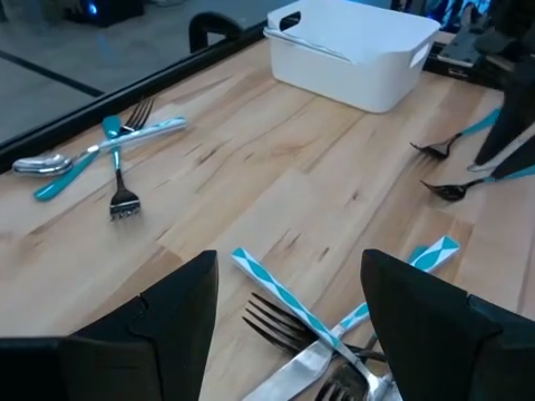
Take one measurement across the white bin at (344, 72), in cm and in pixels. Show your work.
Actual size ≈ 20.6 cm
Opposite edges: (264, 31), (421, 70)
Apparent size = √((421 − 264)² + (70 − 31)²) = 162 px
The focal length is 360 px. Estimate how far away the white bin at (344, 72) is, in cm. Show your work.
Depth = focal length × actual size / apparent size = 360 × 20.6 / 162 = 45.8 cm
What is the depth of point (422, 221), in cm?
32.1
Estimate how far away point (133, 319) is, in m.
0.064
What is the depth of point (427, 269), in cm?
26.9
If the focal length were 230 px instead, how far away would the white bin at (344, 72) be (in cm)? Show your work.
Depth = focal length × actual size / apparent size = 230 × 20.6 / 162 = 29.2 cm
